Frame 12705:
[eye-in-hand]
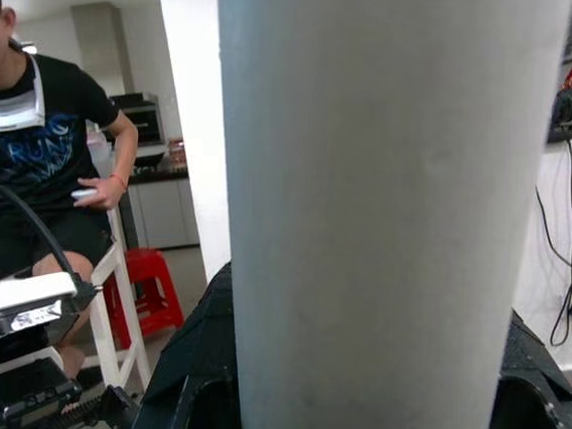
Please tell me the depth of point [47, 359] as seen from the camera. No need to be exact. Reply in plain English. The depth is 0.25 m.
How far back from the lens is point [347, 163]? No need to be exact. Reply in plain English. 0.05 m, roughly.
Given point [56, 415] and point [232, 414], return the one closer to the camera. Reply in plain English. It's point [232, 414].
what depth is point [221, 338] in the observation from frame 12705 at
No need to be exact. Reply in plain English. It's about 0.07 m away.
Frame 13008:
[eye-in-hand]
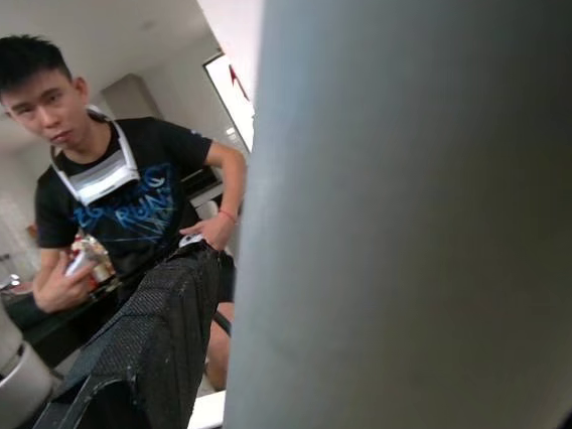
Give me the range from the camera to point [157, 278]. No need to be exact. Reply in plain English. It's about 0.09 m away.
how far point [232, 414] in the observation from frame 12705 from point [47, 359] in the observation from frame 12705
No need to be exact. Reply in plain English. Just about 0.23 m.
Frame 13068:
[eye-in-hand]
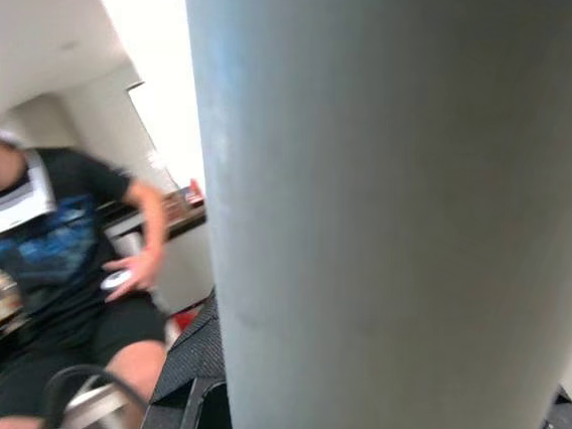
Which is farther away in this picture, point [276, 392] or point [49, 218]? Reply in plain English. Point [49, 218] is the more distant one.
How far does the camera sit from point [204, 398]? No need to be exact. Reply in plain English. I'd estimate 0.07 m.
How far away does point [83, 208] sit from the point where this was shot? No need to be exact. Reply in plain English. Depth: 1.08 m.
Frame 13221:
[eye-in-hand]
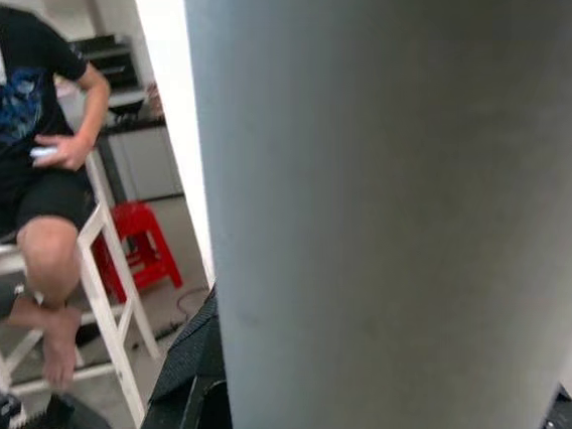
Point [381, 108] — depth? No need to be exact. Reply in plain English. Roughly 0.04 m.
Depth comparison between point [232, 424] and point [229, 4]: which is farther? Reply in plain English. Point [232, 424] is more distant.
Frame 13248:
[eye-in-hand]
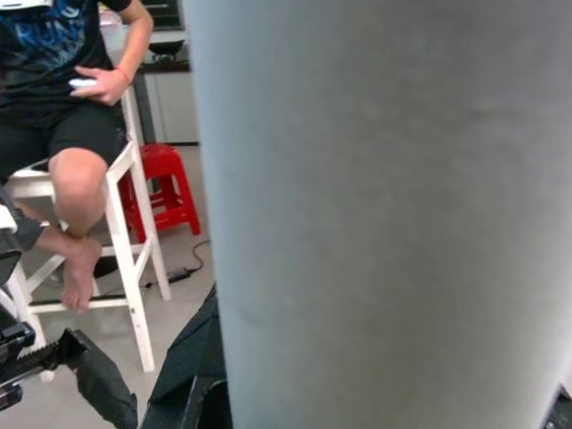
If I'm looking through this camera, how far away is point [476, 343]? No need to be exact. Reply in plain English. Roughly 0.05 m.
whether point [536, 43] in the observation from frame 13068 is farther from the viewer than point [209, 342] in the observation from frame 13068 no
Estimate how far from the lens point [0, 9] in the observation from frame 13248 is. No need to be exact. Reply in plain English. Somewhere near 1.02 m.
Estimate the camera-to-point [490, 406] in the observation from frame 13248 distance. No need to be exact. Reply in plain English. It's roughly 0.05 m from the lens.
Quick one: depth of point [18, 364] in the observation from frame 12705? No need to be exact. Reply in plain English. The depth is 0.24 m.
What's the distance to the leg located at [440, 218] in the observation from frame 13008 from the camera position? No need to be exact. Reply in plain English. Looks like 0.05 m.
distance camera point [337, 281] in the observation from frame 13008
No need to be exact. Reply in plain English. Looks like 0.06 m.
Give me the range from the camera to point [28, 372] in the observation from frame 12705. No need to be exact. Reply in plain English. Somewhere near 0.24 m.
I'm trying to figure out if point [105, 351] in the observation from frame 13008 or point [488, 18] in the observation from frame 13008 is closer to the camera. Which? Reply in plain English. point [488, 18] in the observation from frame 13008
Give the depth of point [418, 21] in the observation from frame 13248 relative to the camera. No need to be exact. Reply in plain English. About 0.04 m from the camera.
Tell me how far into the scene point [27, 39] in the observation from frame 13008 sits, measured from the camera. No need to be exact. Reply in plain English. The depth is 0.89 m.
